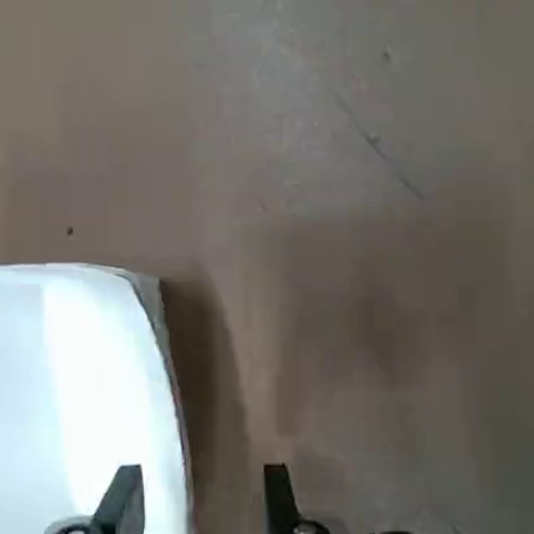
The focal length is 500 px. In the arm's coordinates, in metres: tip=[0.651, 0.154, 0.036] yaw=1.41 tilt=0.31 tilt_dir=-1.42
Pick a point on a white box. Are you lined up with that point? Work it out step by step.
White box: pixel (51, 398)
Going straight down, the gripper lands at: (205, 484)
Error right in the image ≈ -0.047 m
Error up in the image ≈ 0.028 m
Image right, in the arm's axes = (cos(yaw), sin(yaw)) = (cos(1.41), sin(1.41)) = (0.160, 0.987)
Image up, in the arm's axes = (-sin(yaw), cos(yaw)) = (-0.987, 0.160)
Move = error right · image right + error up · image up = -0.047 · (0.160, 0.987) + 0.028 · (-0.987, 0.160) = (-0.035, -0.042) m
Goal = tip + move = (0.651, 0.154) + (-0.035, -0.042) = (0.616, 0.112) m
Distance to move = √((-0.035)² + (-0.042)²) = 0.055 m
Lined up (within 0.02 m)? 0.055 ≥ 0.02, so no
